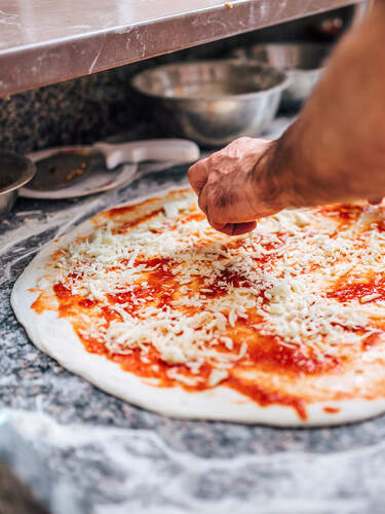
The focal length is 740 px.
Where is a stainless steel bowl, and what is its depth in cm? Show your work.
Pixel: (214, 99)
Edges: (131, 84), (279, 99)
Apparent span = √((279 - 131)² + (99 - 84)²) = 149 px
True span ≈ 24.5 cm
Distance = focal length · true span / apparent span = 740 · 24.5 / 149 = 121.7 cm
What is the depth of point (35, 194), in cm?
109.2
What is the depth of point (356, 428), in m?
0.750
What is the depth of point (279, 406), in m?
0.762
